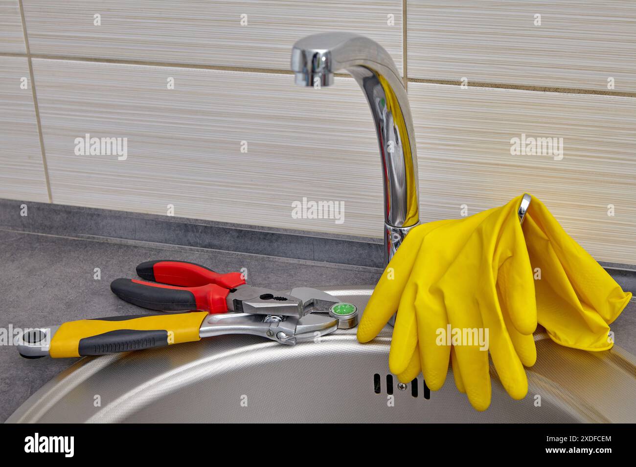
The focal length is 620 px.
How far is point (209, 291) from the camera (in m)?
0.68
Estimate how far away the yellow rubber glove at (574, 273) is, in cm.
59.3
